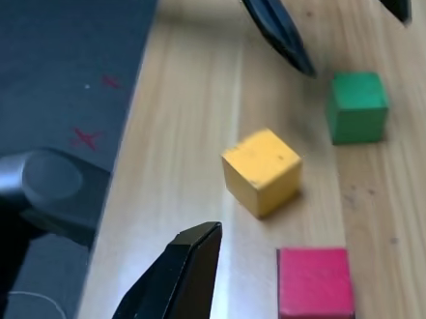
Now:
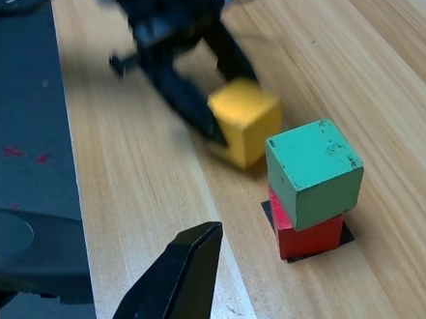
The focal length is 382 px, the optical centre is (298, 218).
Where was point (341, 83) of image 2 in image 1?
[409, 140]
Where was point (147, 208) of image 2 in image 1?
[167, 212]
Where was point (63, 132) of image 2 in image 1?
hidden
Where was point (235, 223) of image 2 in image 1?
[241, 258]
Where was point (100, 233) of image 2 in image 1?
[116, 222]
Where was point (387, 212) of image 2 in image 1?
[400, 303]
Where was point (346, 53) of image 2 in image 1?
out of view
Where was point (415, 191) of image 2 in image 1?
out of view
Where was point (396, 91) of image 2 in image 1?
out of view
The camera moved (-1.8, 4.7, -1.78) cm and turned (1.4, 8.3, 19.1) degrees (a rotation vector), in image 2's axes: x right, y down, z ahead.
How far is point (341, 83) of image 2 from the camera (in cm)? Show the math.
Match in image 1: (409, 140)
Lens distortion: small
With the camera's turn undone = (409, 140) rotated by (-1.4, -8.3, -19.1) degrees = (323, 129)
Shift in y = 129 - 83 = 46 px
Pixels from centre = 129 - 218 = -89 px
Depth = (focal length · move down - pixels from centre · move ahead) / shift = (382 · 4.7 - (-89) · (-1.78)) / 46 = (1795.4 - 158.42) / 46 = 1636.98 / 46 = 35.6 cm
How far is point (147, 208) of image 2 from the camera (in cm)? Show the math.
Match in image 1: (167, 212)
Lens distortion: small
With the camera's turn undone = (167, 212) rotated by (-1.4, -8.3, -19.1) degrees = (110, 277)
Shift in y = 277 - 208 = 69 px
Pixels from centre = 277 - 218 = 59 px
Depth = (focal length · move down - pixels from centre · move ahead) / shift = (382 · 4.7 - 59 · (-1.78)) / 69 = (1795.4 - (-105.02)) / 69 = 1900.42 / 69 = 27.5 cm
